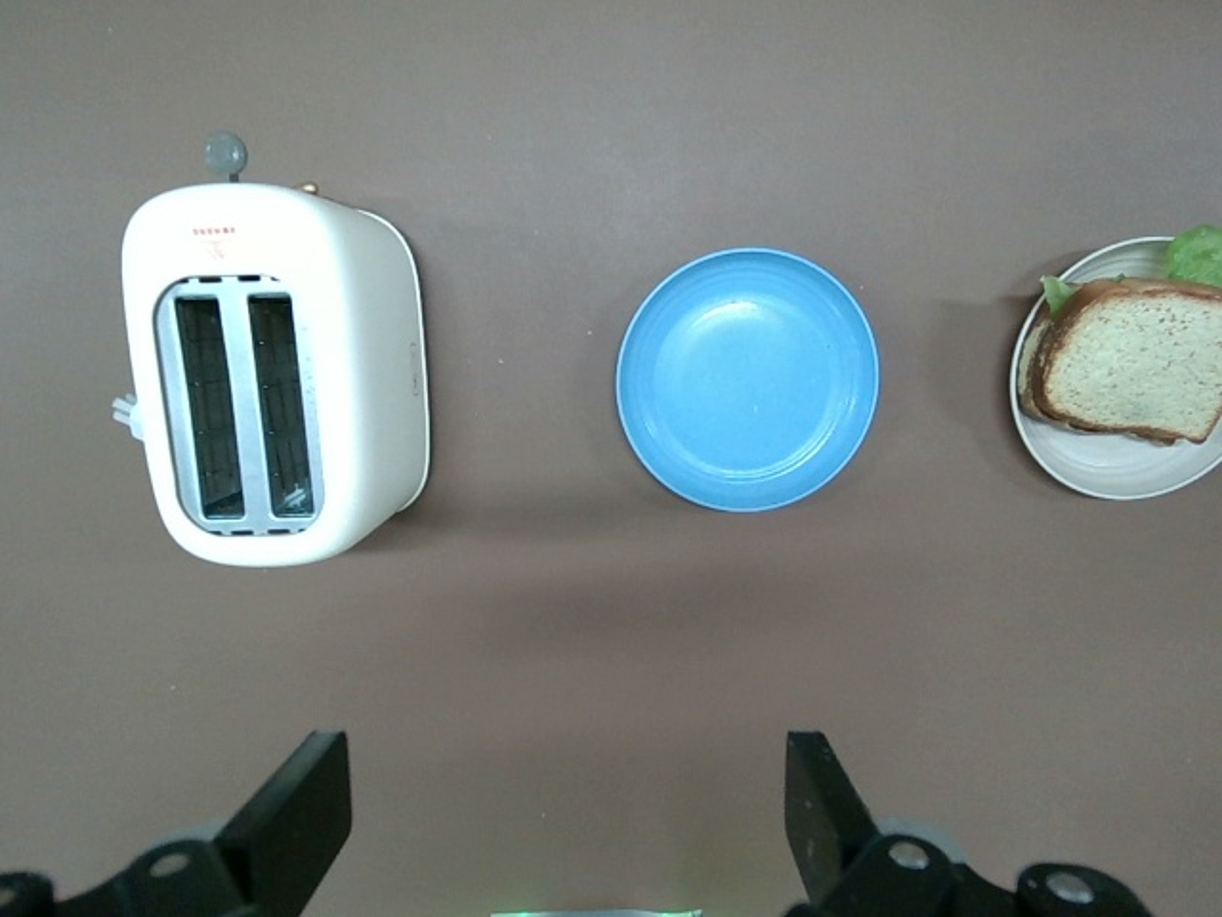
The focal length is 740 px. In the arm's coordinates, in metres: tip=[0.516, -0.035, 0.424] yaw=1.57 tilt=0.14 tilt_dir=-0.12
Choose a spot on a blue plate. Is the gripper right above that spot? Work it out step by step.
Blue plate: at (749, 358)
Going straight down, the gripper lands at: (612, 423)
Offset right in the image ≈ 0.107 m
Offset up in the image ≈ 0.049 m
Image right, in the arm's axes = (cos(yaw), sin(yaw)) = (cos(1.57), sin(1.57)) = (0.001, 1.000)
Image up, in the arm's axes = (-sin(yaw), cos(yaw)) = (-1.000, 0.001)
Move = offset right × image right + offset up × image up = 0.107 × (0.001, 1.000) + 0.049 × (-1.000, 0.001) = (-0.049, 0.107) m
Target = tip + move = (0.516, -0.035) + (-0.049, 0.107) = (0.467, 0.072) m
Length of the move = √((-0.049)² + 0.107²) = 0.118 m
Lined up (within 0.02 m)? 0.118 ≥ 0.02, so no
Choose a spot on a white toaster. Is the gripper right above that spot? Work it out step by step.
White toaster: at (277, 409)
Going straight down, the gripper lands at: (612, 423)
Offset right in the image ≈ -0.204 m
Offset up in the image ≈ 0.036 m
Image right, in the arm's axes = (cos(yaw), sin(yaw)) = (cos(1.57), sin(1.57)) = (0.001, 1.000)
Image up, in the arm's axes = (-sin(yaw), cos(yaw)) = (-1.000, 0.001)
Move = offset right × image right + offset up × image up = -0.204 × (0.001, 1.000) + 0.036 × (-1.000, 0.001) = (-0.036, -0.204) m
Target = tip + move = (0.516, -0.035) + (-0.036, -0.204) = (0.480, -0.239) m
Length of the move = √((-0.036)² + (-0.204)²) = 0.207 m
Lined up (within 0.02 m)? 0.207 ≥ 0.02, so no
